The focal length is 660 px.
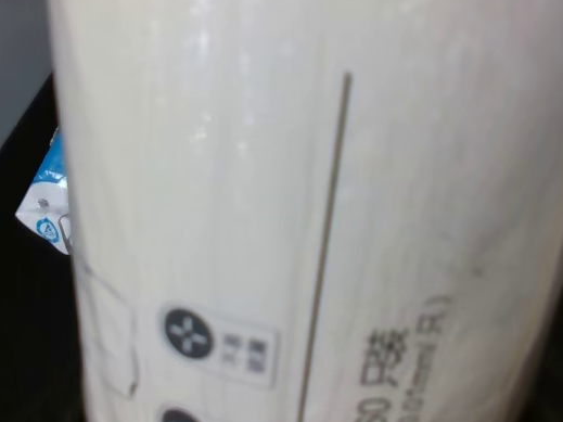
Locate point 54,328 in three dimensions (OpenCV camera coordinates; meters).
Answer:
(-0.142, 0.073, 0.411)

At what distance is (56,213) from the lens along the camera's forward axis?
0.332m

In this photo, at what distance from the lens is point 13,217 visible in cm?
45.8

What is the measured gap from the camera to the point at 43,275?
43.1 centimetres

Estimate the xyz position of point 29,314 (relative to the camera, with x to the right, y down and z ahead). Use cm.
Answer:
(-16.1, 6.6, 42.0)

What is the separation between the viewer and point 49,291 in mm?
424

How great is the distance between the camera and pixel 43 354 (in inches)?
15.89

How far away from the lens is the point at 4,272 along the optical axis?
1.442ft

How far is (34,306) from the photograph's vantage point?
42.2 centimetres

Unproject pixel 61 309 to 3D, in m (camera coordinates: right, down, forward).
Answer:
(-0.140, 0.063, 0.416)

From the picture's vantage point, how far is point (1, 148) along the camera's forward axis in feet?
1.596

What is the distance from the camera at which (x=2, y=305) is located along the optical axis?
0.428 metres
